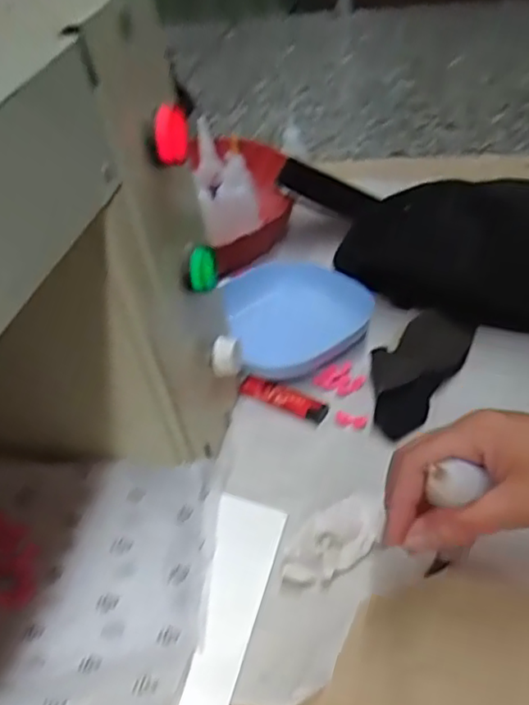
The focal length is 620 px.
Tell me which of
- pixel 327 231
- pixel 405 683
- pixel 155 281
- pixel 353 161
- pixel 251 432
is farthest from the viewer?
pixel 353 161

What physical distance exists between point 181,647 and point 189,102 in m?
0.898

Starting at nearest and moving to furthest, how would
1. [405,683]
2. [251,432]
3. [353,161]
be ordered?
[405,683], [251,432], [353,161]

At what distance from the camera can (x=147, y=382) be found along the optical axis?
14.98 inches

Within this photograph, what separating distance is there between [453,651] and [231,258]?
0.427 m

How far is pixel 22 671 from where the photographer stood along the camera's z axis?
327 mm

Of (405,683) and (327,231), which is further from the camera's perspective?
(327,231)

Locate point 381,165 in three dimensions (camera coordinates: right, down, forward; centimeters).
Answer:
(14.2, -21.8, 79.1)

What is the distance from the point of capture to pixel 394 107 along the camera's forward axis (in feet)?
3.047

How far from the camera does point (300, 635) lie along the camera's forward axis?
33.8 centimetres

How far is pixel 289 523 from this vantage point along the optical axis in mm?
401

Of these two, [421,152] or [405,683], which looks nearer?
[405,683]

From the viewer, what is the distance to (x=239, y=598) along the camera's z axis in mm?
364

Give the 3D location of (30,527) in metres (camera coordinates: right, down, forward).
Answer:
(-0.157, 0.119, 0.405)

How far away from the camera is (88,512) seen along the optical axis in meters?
0.408

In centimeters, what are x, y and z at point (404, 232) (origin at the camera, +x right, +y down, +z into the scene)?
(11.7, -9.6, 53.9)

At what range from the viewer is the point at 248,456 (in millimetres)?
443

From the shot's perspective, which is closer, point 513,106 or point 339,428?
point 339,428

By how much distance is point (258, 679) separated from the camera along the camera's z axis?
320 mm

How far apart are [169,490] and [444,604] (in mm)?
190

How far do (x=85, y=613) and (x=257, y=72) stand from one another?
114.4 centimetres

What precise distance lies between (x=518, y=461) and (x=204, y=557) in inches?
7.85

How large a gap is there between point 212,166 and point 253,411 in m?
0.375
